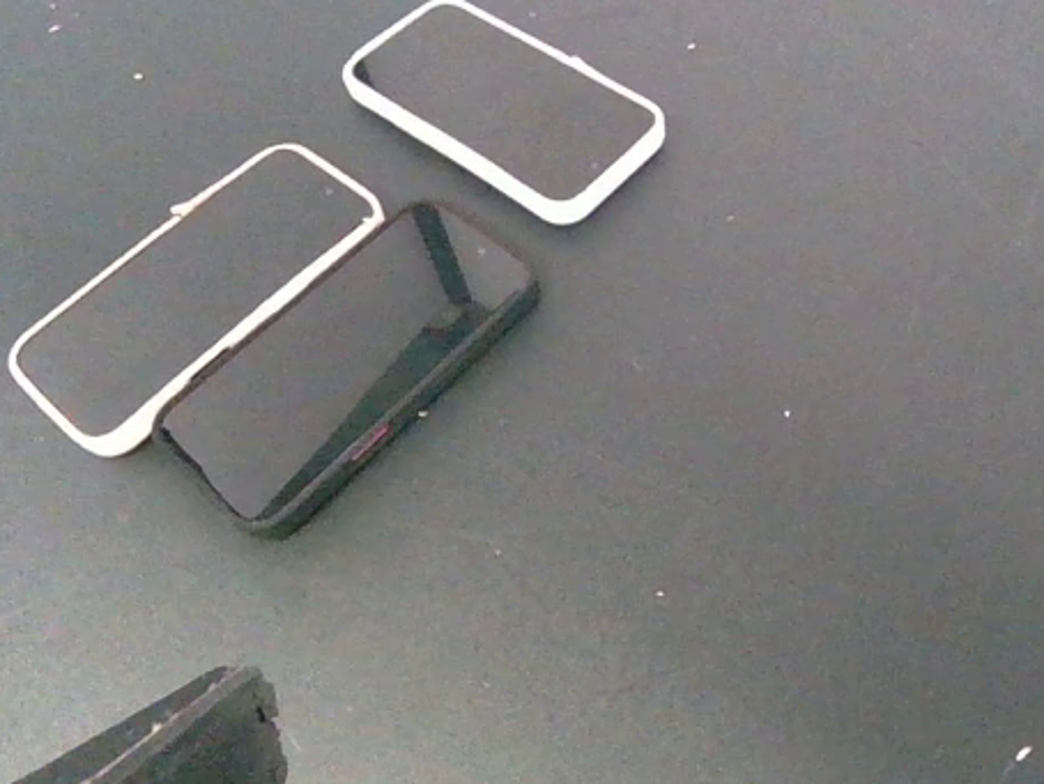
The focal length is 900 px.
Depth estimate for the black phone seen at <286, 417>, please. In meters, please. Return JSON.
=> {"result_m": 0.351}
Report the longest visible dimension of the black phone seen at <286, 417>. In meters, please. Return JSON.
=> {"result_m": 0.150}
